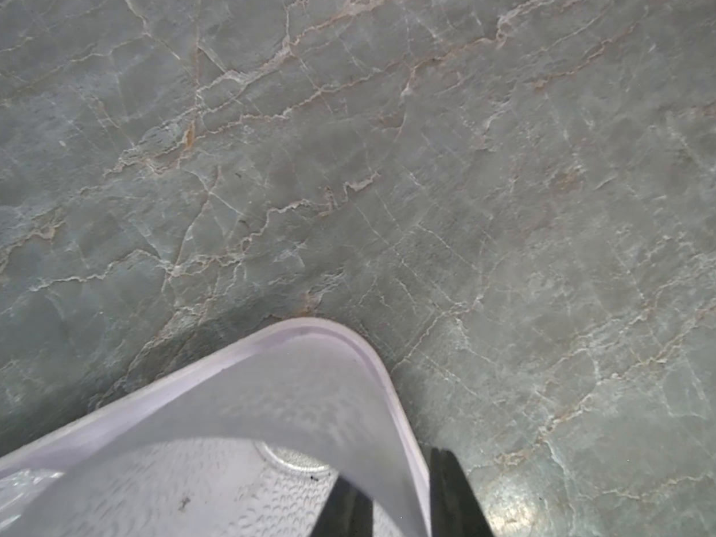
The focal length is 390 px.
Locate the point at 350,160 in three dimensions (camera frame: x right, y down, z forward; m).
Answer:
(-0.002, -0.044, 0.166)

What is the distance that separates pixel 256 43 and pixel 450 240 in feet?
0.38

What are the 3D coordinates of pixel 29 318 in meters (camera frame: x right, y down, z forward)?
(-0.134, 0.018, 0.177)

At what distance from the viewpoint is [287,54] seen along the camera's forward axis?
16.8 cm

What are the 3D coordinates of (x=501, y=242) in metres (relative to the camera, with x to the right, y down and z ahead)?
(0.063, -0.011, 0.162)

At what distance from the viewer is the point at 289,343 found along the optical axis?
16.6 centimetres

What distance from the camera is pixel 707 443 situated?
0.513ft

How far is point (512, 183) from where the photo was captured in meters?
0.16

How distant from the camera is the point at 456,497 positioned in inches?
2.96

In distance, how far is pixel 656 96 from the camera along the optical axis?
15.6 centimetres

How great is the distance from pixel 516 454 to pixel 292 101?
0.17 meters

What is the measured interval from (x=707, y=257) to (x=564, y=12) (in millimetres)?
120

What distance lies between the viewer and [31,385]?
177 millimetres

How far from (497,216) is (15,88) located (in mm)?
211

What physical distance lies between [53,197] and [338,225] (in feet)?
0.39

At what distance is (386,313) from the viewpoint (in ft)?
0.54

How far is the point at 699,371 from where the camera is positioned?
0.16 m

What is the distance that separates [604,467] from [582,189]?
0.372ft
